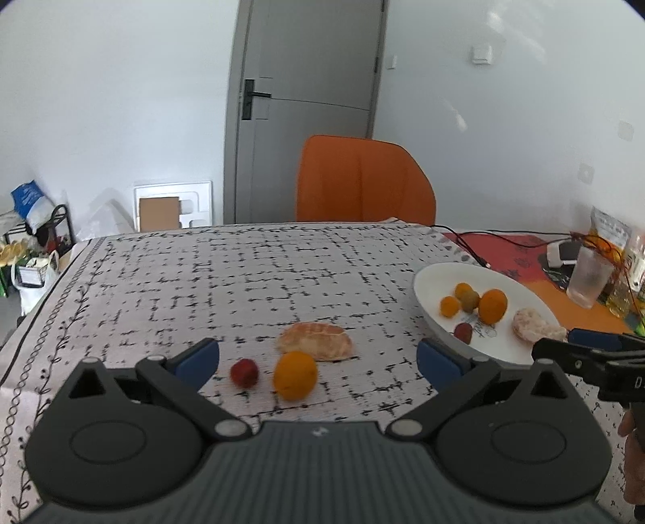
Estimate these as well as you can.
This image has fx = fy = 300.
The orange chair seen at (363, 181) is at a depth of 87.5 centimeters.
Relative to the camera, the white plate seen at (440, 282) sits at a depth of 37.4 centimeters.
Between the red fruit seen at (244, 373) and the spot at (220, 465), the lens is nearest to the spot at (220, 465).
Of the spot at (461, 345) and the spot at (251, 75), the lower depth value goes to the spot at (461, 345).
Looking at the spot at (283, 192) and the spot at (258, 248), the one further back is the spot at (283, 192).
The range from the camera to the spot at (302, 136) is 162.5 centimeters.
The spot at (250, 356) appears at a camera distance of 26.2 centimeters.
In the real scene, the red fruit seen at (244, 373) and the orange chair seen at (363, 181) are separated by 76.2 centimeters, point to point.
